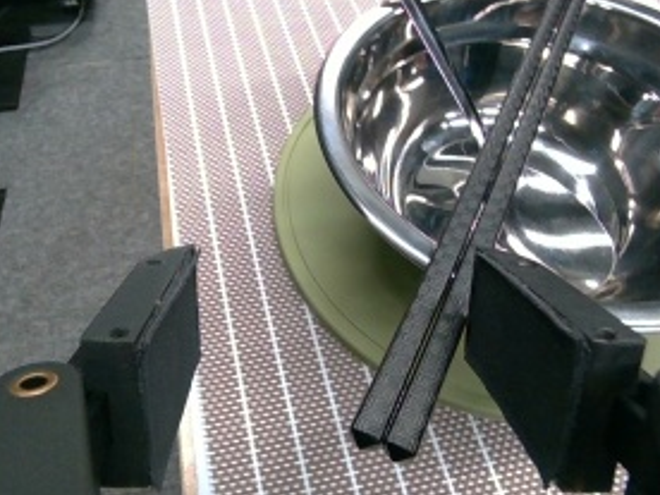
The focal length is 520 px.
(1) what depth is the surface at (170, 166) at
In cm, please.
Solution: 20.2
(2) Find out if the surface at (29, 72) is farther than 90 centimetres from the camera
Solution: yep
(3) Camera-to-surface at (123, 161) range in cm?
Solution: 107.3
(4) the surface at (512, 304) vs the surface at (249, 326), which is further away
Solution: surface at (249, 326)
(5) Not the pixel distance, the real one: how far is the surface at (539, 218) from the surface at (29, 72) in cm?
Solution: 137.3
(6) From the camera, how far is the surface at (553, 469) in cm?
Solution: 7.5
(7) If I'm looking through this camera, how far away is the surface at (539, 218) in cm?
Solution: 18.8
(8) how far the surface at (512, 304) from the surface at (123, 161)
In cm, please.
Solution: 111.1
